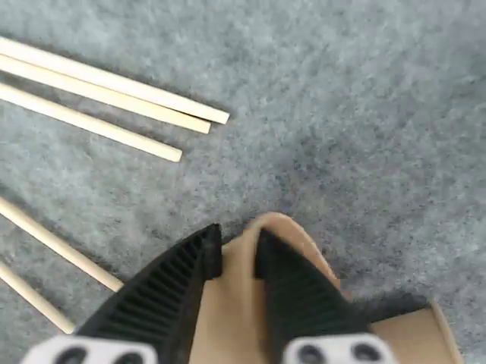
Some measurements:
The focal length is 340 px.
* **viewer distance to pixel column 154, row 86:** 13.5 cm
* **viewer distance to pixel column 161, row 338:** 8.1 cm
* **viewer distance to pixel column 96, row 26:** 12.5 cm
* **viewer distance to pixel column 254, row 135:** 14.2 cm
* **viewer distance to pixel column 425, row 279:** 17.7 cm
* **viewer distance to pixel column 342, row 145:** 14.5 cm
